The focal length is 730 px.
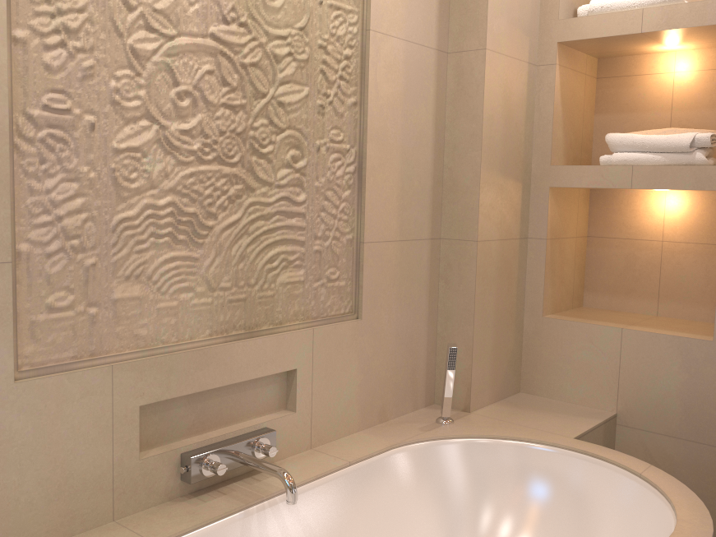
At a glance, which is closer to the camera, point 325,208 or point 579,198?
point 325,208

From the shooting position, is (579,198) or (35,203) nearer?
(35,203)

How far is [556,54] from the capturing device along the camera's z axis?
2.64 m

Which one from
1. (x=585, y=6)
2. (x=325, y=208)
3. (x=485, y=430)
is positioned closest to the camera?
(x=325, y=208)

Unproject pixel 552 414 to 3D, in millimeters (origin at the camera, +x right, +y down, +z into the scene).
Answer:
(684, 511, 2547)

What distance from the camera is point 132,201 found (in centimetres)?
166

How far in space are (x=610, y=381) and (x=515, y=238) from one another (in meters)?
0.61

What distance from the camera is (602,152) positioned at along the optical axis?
9.60 ft

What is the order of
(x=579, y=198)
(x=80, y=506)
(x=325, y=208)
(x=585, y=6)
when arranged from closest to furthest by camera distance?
(x=80, y=506) → (x=325, y=208) → (x=585, y=6) → (x=579, y=198)

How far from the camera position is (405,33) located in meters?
2.32

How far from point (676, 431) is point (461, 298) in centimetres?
85

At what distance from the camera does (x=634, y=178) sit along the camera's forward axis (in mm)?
2483

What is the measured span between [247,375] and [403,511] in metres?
0.65

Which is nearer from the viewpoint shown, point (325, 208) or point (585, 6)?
point (325, 208)

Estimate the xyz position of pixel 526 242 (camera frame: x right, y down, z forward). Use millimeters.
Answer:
(639, -100, 2749)

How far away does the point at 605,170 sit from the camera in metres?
2.55

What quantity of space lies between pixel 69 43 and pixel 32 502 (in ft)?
3.10

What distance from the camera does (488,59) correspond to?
243cm

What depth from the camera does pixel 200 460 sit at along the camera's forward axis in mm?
1785

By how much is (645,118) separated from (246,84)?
1690 mm

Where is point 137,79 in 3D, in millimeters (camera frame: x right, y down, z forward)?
(-492, -422, 1638)

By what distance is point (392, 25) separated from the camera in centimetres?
226

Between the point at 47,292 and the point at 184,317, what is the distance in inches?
13.9
